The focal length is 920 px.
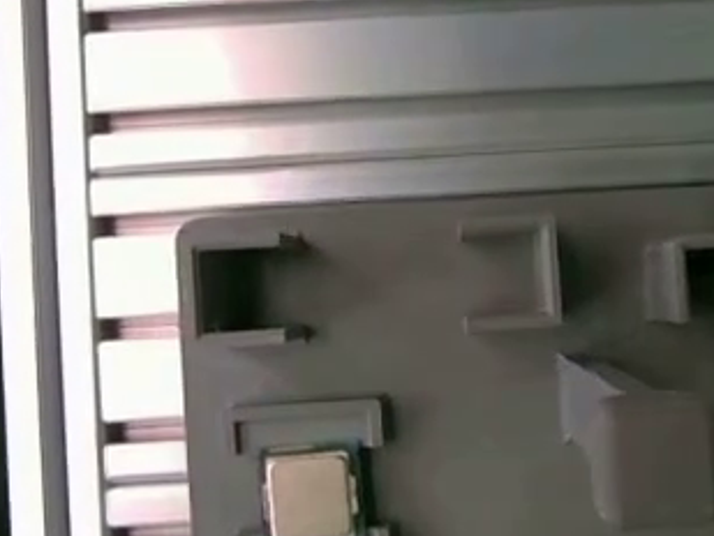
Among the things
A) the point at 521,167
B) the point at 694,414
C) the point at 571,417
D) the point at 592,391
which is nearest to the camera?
the point at 694,414

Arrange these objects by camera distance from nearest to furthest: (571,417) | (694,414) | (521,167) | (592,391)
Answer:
1. (694,414)
2. (592,391)
3. (571,417)
4. (521,167)

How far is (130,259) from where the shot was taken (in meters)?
0.366

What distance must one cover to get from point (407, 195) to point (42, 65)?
15.2 centimetres

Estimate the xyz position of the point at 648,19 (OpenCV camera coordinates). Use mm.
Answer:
(114, -97, 344)

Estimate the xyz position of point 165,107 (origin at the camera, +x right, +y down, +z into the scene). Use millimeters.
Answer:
(-73, -62, 365)

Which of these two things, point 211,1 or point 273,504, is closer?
point 273,504

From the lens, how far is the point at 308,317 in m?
0.351

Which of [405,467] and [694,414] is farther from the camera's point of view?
[405,467]

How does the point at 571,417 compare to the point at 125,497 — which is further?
the point at 125,497

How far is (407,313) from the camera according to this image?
1.137 feet

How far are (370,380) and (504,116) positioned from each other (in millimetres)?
113

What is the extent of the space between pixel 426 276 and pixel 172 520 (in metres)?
0.135

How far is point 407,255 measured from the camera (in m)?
0.347

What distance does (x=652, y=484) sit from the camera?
20.0 centimetres

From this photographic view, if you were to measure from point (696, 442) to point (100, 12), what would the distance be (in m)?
0.283

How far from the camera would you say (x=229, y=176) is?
14.24 inches

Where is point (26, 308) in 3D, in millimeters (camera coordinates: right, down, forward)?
(-125, 15, 369)

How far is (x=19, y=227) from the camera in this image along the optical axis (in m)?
0.370

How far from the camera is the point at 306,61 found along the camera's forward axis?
35.9 cm

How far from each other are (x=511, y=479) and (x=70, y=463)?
16.9 centimetres

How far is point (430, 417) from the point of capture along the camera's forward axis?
34.5cm

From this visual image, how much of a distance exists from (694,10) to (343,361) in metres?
0.193
